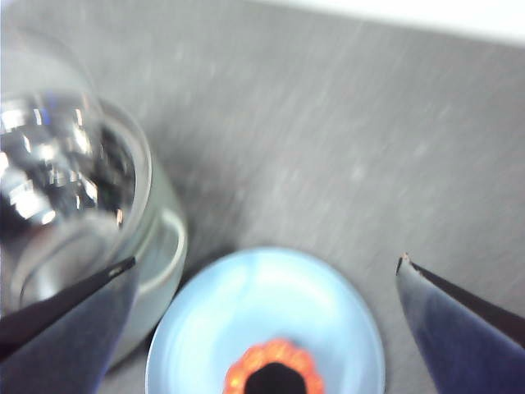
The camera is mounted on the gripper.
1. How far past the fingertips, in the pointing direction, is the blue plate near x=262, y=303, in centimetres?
19
